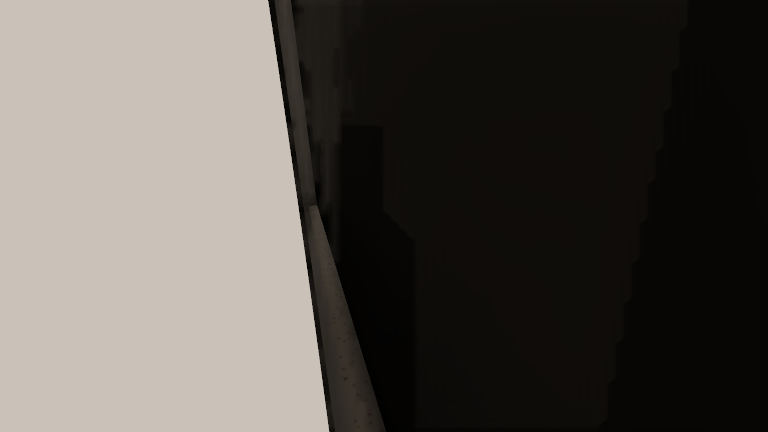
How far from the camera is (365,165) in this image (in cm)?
38.1

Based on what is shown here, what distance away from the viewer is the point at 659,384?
7.8 cm

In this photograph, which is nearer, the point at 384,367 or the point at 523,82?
the point at 523,82

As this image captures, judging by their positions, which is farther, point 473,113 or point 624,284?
point 473,113

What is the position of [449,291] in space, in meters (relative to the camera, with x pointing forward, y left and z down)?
(0.193, -0.041, 0.047)

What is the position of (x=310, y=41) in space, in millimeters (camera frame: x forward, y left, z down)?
(856, 202, -480)

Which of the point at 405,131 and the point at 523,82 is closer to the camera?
the point at 523,82

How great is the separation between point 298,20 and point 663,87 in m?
1.43

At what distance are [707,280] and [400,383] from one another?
1.140ft

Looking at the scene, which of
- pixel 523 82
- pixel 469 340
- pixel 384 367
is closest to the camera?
pixel 523 82

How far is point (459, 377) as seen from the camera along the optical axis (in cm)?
19.6

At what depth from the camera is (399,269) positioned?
0.30m

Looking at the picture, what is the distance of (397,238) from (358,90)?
187 mm

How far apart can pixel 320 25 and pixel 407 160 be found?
1.705ft

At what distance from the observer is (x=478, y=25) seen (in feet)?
0.42

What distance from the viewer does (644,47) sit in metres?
0.07

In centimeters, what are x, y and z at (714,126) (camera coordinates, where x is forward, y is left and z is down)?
(6.1, -6.5, -1.8)

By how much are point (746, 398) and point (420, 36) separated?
0.635 feet

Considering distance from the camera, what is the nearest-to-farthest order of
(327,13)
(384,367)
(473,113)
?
(473,113) < (384,367) < (327,13)

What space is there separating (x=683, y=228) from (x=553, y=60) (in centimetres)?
5.9

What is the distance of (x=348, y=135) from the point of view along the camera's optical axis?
47.0 centimetres

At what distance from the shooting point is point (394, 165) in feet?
0.88

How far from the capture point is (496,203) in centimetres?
13.3
